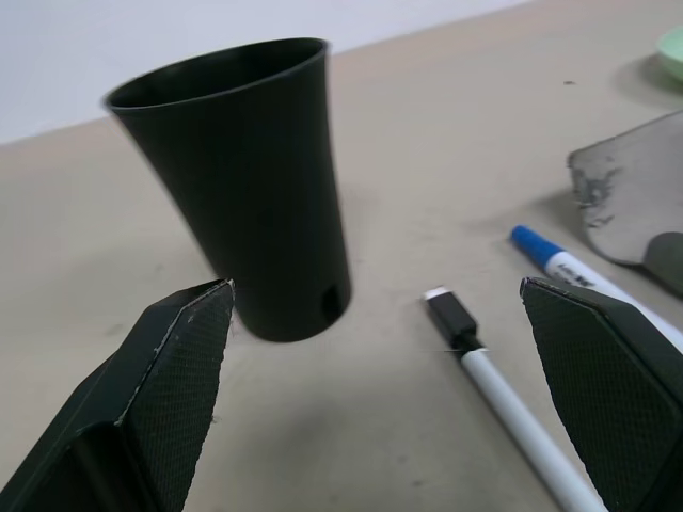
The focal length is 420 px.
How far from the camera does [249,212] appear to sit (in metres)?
0.15

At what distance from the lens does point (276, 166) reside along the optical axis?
0.14 meters

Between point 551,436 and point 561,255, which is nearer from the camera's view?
point 551,436

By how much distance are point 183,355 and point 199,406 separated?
0.01 meters

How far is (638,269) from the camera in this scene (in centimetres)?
18.9

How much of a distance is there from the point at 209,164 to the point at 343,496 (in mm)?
114

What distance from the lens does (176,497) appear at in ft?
0.22

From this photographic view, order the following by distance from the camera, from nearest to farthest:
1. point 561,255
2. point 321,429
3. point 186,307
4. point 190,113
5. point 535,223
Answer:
point 186,307, point 190,113, point 321,429, point 561,255, point 535,223

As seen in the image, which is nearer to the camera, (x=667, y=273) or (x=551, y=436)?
(x=551, y=436)

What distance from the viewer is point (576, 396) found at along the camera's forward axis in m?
0.08

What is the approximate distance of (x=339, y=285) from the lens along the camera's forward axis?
18.8 cm

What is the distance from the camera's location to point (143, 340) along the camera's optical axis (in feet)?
0.22

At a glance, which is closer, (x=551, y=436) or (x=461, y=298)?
(x=551, y=436)

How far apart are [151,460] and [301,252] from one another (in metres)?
0.11

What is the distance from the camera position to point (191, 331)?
7.4 cm

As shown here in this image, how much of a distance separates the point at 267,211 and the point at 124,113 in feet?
0.17

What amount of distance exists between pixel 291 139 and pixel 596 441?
115 mm

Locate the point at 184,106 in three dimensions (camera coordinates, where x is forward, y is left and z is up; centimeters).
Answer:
(11.8, 4.5, 4.4)

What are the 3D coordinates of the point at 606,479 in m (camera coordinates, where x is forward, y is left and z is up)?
(0.069, -0.044, -0.037)

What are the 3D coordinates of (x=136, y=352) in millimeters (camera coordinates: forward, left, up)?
(64, 32, -14)

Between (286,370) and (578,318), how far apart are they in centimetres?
13.0

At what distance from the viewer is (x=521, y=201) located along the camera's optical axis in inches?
9.77

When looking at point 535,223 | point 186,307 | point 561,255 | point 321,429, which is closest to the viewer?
point 186,307
